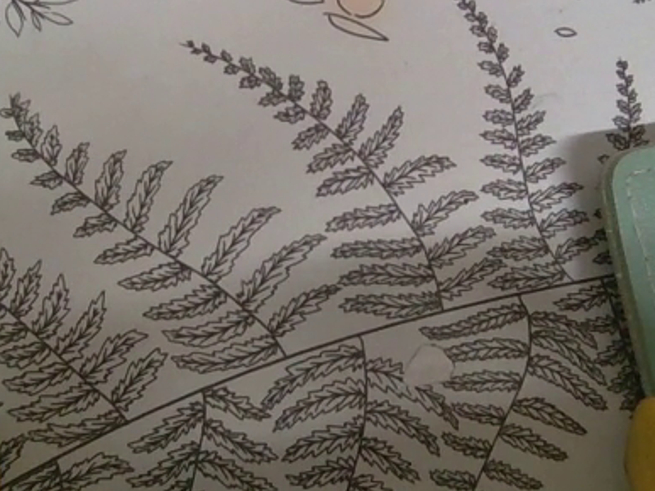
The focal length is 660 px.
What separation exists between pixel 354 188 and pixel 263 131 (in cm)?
1.7

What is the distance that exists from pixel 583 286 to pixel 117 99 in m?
0.077

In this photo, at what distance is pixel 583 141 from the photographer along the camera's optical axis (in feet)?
0.343

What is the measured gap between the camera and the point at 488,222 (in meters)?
0.103

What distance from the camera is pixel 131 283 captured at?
9.7 centimetres

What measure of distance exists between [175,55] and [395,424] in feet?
0.213

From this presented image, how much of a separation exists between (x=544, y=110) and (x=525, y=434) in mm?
50

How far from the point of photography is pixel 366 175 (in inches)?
3.98

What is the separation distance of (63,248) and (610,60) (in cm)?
9.0

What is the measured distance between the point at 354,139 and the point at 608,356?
5.1 cm

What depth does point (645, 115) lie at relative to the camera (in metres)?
0.106

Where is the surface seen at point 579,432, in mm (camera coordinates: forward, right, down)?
(103, 38, 28)

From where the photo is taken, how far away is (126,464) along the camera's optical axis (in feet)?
0.316

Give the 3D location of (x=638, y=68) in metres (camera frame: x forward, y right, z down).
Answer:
(0.106, 0.050, -0.029)

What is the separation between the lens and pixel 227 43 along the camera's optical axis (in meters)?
0.100

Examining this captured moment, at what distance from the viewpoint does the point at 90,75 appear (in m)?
0.098

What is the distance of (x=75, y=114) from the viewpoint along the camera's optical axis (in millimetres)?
97

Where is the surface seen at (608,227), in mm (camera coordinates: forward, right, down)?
(104, 43, -3)
